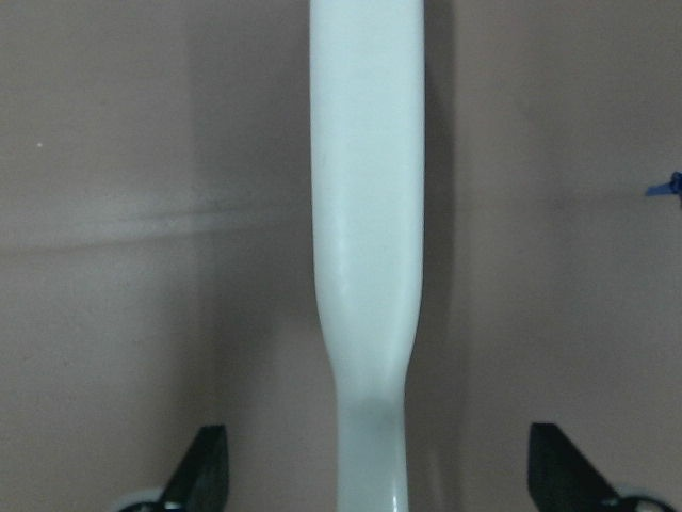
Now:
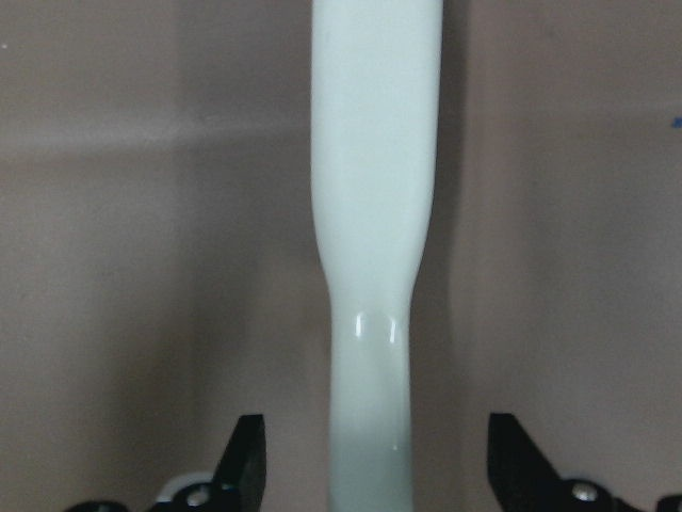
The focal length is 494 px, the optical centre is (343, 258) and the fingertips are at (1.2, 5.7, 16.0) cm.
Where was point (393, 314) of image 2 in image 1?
[390, 394]
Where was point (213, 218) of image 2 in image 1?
[230, 290]
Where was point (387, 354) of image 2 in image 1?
[385, 431]
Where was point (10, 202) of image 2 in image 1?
[49, 281]
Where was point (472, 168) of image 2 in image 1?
[462, 237]
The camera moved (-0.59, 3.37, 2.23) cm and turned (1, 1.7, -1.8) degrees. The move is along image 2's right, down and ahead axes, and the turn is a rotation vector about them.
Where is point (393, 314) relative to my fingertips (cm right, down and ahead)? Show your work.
Same point in image 1: (390, 394)
Lens distortion: small
Corrected for the turn = (390, 394) rotated by (-1, -1.7, 1.8) degrees = (371, 404)
Disparity in y = 404 - 314 = 90 px
Pixels from centre = 404 - 258 = 146 px
Depth = (focal length × move down - pixels from centre × move ahead) / disparity = (494 × 3.37 - 146 × 2.23) / 90 = (1664.78 - 325.58) / 90 = 1339.2 / 90 = 14.9 cm
Right of the camera = (x - centre x) × depth / focal length = (393 - 343) × 14.9 / 494 = 1.5 cm
Down from the camera = (y - centre y) × depth / focal length = (314 - 258) × 14.9 / 494 = 1.7 cm
Offset = (right, down, depth) - fingertips = (1.5, 1.7, 14.9) - (1.2, 5.7, 16.0) = (0.3, -4.0, -1.1) cm
Between the fingers? no
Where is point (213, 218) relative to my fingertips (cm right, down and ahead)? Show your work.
Same point in image 1: (230, 290)
Lens distortion: small
Corrected for the turn = (230, 290) rotated by (-1, -1.7, 1.8) degrees = (213, 295)
Disparity in y = 295 - 218 = 77 px
Pixels from centre = 295 - 258 = 37 px
Depth = (focal length × move down - pixels from centre × move ahead) / disparity = (494 × 3.37 - 37 × 2.23) / 77 = (1664.78 - 82.51) / 77 = 1582.27 / 77 = 20.5 cm
Right of the camera = (x - centre x) × depth / focal length = (213 - 343) × 20.5 / 494 = -5.4 cm
Down from the camera = (y - centre y) × depth / focal length = (218 - 258) × 20.5 / 494 = -1.7 cm
Offset = (right, down, depth) - fingertips = (-5.4, -1.7, 20.5) - (1.2, 5.7, 16.0) = (-6.6, -7.4, 4.5) cm
Between the fingers? no
